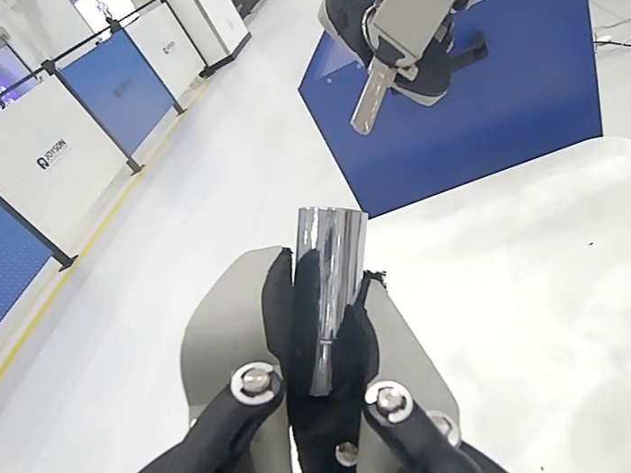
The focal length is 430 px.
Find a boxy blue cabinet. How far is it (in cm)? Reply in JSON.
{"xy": [461, 117], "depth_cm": 64.8}
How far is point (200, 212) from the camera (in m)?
2.74
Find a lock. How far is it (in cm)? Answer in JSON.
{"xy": [331, 278], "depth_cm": 11.8}
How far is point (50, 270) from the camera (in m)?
3.26
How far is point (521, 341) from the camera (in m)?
0.43
